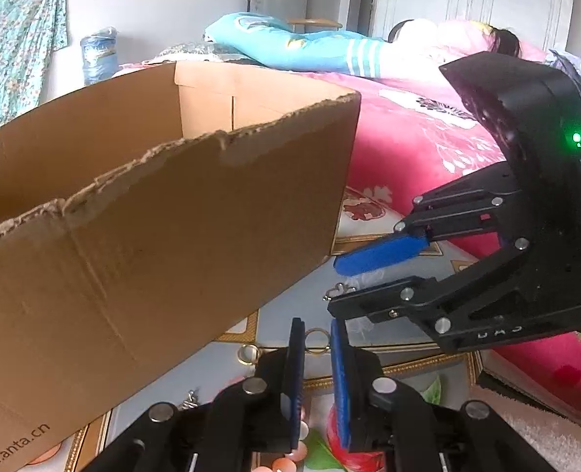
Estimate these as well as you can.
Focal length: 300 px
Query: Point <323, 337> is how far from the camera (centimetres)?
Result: 16.0
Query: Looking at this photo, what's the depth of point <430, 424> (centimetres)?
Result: 5.7
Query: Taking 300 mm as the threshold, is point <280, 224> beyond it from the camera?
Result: Nope.
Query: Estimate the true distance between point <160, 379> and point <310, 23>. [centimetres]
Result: 239.2
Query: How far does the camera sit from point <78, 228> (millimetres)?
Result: 71
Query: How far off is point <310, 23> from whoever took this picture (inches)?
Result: 72.3
